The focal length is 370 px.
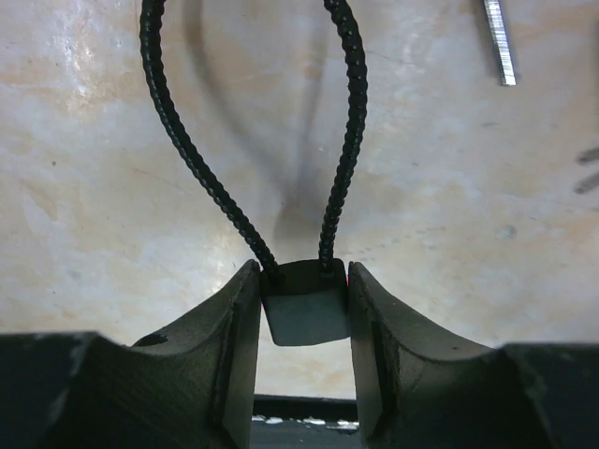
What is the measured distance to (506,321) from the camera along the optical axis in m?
0.219

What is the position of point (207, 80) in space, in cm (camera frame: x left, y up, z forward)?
(3.3, 4.9, 12.3)

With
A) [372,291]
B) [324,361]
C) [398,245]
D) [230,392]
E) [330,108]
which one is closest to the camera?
[230,392]

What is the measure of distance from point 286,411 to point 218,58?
0.815 ft

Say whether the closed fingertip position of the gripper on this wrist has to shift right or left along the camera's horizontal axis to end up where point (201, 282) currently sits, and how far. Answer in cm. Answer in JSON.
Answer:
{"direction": "left", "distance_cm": 5.2}

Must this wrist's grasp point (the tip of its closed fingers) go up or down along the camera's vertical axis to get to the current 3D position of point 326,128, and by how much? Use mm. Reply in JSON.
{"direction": "up", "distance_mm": 55}

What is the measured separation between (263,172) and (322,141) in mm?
26

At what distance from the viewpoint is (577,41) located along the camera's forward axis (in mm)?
123

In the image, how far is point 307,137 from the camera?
0.138m

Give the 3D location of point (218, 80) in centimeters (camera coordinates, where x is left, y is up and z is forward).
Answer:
(2.9, 4.9, 12.3)

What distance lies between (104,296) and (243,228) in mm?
103

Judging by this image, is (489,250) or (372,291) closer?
(372,291)

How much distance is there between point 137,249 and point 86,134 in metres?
0.056

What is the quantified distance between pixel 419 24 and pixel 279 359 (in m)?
0.193

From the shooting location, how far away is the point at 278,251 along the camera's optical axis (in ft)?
0.564

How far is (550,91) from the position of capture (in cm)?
13.3

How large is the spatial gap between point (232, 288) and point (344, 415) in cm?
22.0

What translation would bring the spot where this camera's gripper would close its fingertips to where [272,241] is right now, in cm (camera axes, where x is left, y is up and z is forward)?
(1.5, 1.1, 1.9)

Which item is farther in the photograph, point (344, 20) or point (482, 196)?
point (482, 196)

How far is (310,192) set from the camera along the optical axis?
0.503 feet

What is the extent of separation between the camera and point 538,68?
0.418ft

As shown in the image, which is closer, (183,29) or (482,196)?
(183,29)

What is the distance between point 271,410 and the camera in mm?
271

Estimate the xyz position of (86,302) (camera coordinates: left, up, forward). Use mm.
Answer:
(111, -40, 185)

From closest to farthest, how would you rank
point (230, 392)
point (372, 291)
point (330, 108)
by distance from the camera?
point (230, 392) < point (372, 291) < point (330, 108)

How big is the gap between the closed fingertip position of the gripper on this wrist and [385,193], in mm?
47

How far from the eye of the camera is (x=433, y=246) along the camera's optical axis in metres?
0.177
